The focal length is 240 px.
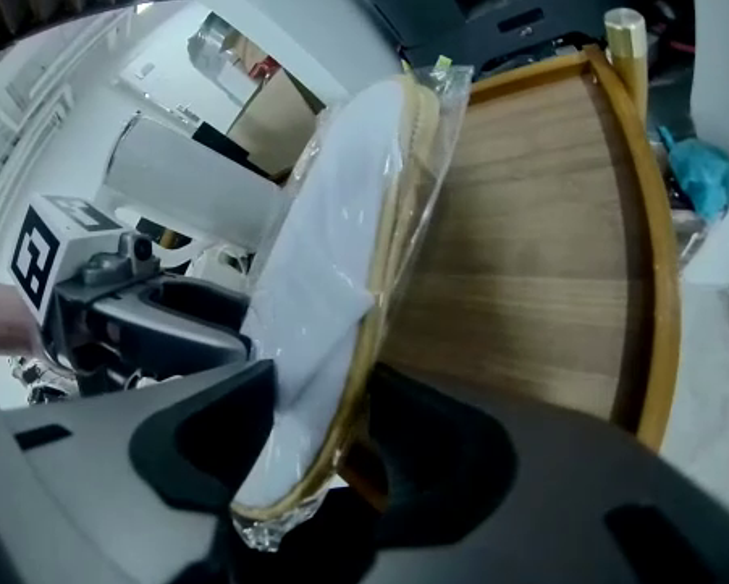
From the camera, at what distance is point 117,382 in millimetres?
119

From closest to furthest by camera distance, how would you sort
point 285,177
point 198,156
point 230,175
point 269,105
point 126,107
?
1. point 198,156
2. point 230,175
3. point 285,177
4. point 269,105
5. point 126,107

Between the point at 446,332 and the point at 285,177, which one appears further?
the point at 285,177

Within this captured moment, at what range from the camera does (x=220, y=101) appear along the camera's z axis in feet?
7.326

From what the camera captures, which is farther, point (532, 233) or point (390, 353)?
point (390, 353)

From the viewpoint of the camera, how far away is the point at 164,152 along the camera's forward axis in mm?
221

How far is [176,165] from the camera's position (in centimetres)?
23.8

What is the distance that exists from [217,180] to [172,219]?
0.284 feet

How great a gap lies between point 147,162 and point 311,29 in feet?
1.748

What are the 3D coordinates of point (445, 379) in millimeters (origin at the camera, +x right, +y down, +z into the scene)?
(45, 48, 135)

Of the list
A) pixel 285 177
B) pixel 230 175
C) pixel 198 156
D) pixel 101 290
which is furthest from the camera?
pixel 285 177

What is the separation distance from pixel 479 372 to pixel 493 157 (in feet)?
0.439

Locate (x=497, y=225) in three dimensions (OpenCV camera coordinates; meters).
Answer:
(0.079, -0.036, 0.135)

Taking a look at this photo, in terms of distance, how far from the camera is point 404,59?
1.646 ft

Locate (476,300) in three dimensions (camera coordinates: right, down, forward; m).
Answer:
(0.062, 0.006, 0.135)

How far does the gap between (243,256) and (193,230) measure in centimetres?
8.6

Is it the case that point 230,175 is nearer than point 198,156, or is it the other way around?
point 198,156

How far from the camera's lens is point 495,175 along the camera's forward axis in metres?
0.141

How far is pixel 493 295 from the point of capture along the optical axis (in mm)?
128

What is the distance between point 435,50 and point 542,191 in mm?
599

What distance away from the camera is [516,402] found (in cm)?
10.7

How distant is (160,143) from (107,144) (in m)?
3.248

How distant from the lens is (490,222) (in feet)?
0.453
